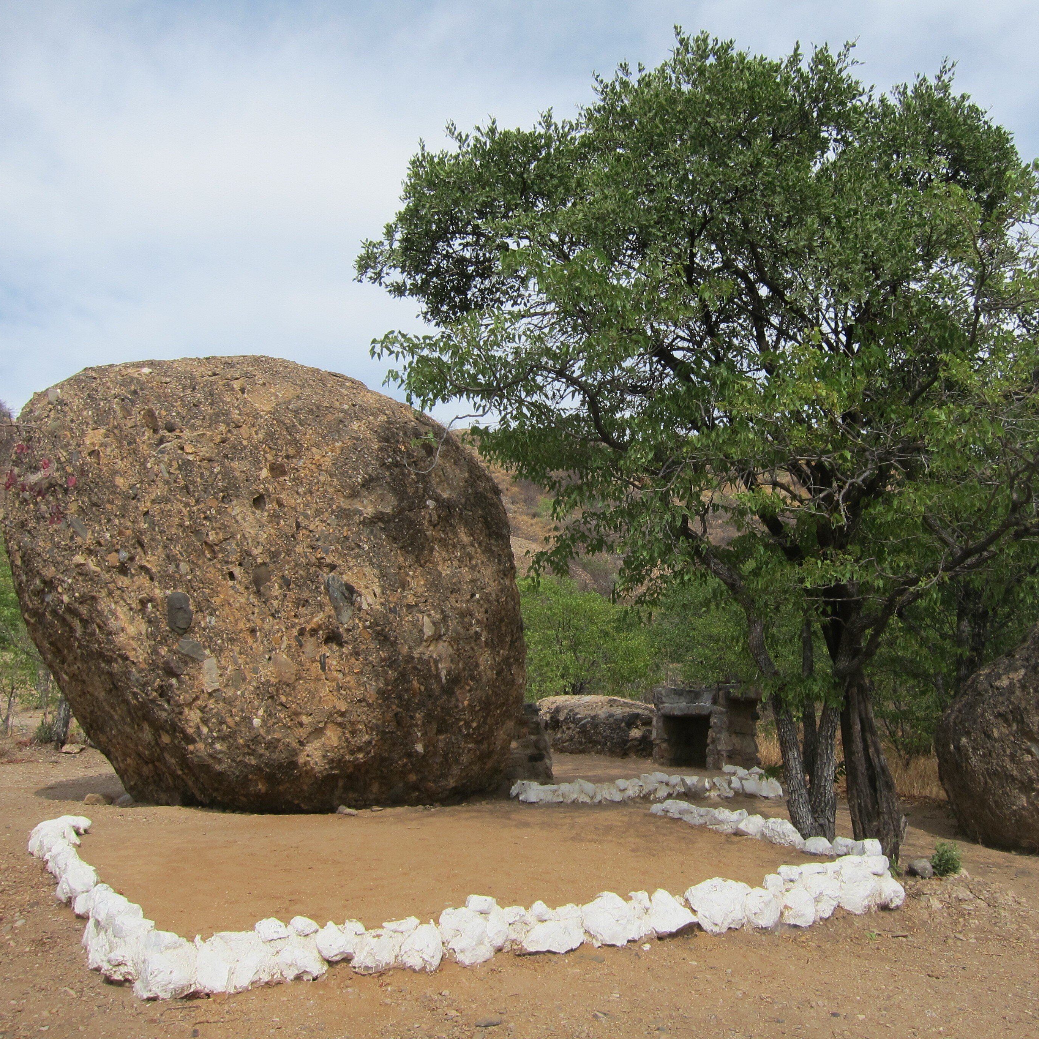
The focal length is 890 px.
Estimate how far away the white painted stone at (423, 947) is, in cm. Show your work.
Edge pixels: (428, 923), (428, 972)
Actual span ≈ 28.1 cm
Apparent span = 972 − 923 = 49 px
Depth = focal length × actual span / apparent span = 890 × 28.1 / 49 = 510.4 cm
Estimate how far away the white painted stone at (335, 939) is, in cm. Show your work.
Edge pixels: (317, 932), (361, 932)
Actual span ≈ 24.5 cm
Apparent span = 361 − 317 = 44 px
Depth = focal length × actual span / apparent span = 890 × 24.5 / 44 = 495.6 cm
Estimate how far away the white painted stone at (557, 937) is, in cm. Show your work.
Edge pixels: (522, 943), (584, 939)
Actual span ≈ 37.8 cm
Apparent span = √((584 − 522)² + (943 − 939)²) = 62 px
Depth = focal length × actual span / apparent span = 890 × 37.8 / 62 = 542.6 cm
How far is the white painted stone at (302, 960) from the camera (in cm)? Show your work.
Edge pixels: (277, 964), (327, 964)
Actual span ≈ 27.0 cm
Apparent span = 327 − 277 = 50 px
Depth = focal length × actual span / apparent span = 890 × 27.0 / 50 = 480.6 cm
